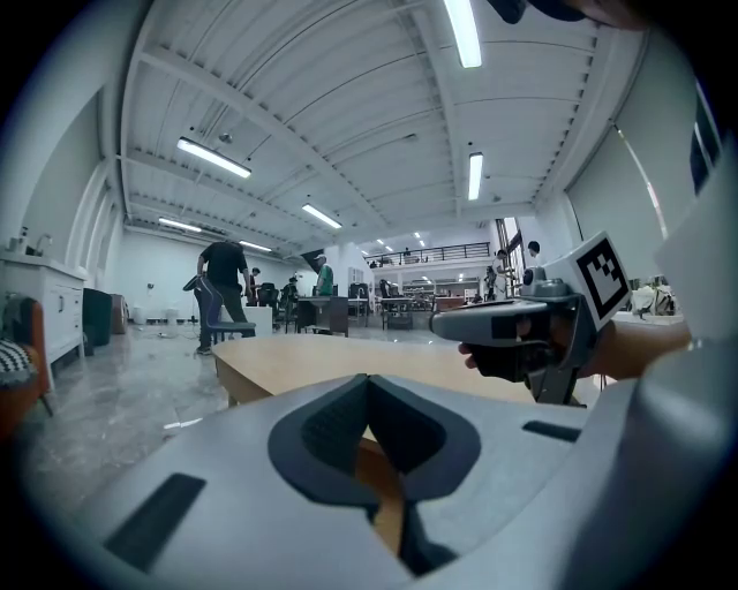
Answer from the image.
[request] At what distance from the camera does the spot at pixel (413,142) appear? Tell me briefly.
[reply] 1.99 m, roughly.
[request] What is the depth separation between the spot at pixel (276,141) and the spot at pixel (443,273), the farther of the two? Answer in a sentence.
[reply] My estimate is 3.24 m.
[request] How much extra distance from the camera does the spot at pixel (260,328) have compared with the spot at pixel (355,140)? Answer in a sentence.
[reply] The gap is 0.64 m.
[request] Can you measure the spot at pixel (298,264) to the spot at pixel (497,239)? Tell me briefly.
[reply] ~6.45 m
[request] how far between the spot at pixel (355,140) and the spot at pixel (276,141)
Answer in a sentence.
[reply] It's about 1.13 m.
[request] How far back from the lens is the spot at pixel (298,264)? Tell me briefly.
[reply] Looks like 5.47 m.
[request] What's the distance from my viewpoint to the spot at pixel (497,239)? Tell me briefly.
[reply] Roughly 4.59 m from the viewpoint.
